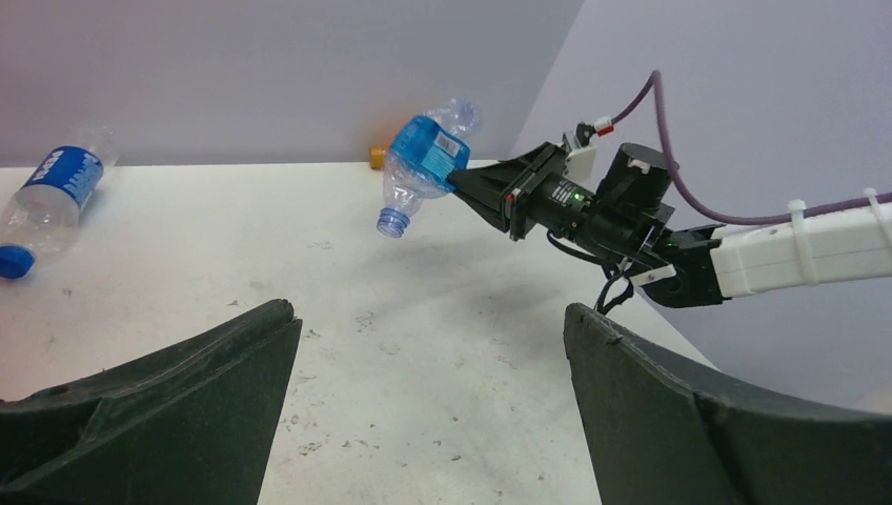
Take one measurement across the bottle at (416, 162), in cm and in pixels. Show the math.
Actual size: about 7.0 cm
Opposite edges: (389, 148), (445, 177)
Apparent size = sqrt((445 - 389)^2 + (177 - 148)^2) = 63 px
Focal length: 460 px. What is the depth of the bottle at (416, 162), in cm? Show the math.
Distance = focal length * actual size / apparent size = 460 * 7.0 / 63 = 51.1 cm
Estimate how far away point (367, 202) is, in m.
0.752
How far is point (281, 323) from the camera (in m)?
0.133
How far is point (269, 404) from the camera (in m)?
0.126
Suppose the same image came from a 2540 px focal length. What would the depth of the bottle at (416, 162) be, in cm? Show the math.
Distance = focal length * actual size / apparent size = 2540 * 7.0 / 63 = 282.2 cm
